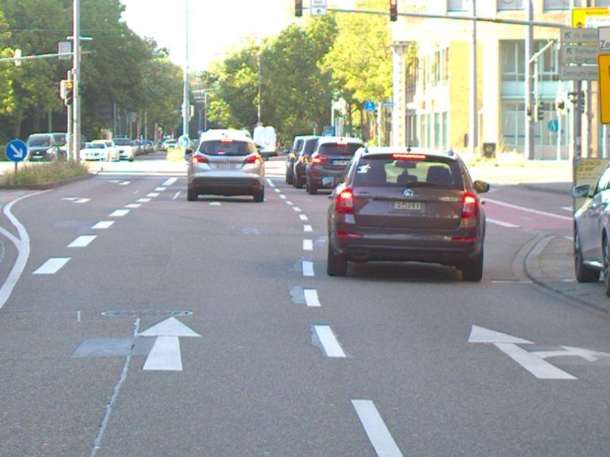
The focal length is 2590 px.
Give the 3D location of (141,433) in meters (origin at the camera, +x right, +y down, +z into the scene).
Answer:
(-0.80, 1.01, 12.74)

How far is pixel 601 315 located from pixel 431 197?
5.58 metres

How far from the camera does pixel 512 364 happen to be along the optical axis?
17.1 m

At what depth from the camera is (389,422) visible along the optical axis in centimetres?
1349

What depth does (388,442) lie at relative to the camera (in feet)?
41.4

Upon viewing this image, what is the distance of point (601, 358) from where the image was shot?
1785 cm

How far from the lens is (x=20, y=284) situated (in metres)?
25.9

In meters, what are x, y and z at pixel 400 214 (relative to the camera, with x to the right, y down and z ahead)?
(1.01, -0.14, 27.61)

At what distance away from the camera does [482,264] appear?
2784 cm

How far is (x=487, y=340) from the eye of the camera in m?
19.1

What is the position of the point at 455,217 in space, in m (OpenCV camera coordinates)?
(1.60, -0.12, 27.62)

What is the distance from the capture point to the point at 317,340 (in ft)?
61.5

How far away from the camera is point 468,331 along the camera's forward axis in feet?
65.8
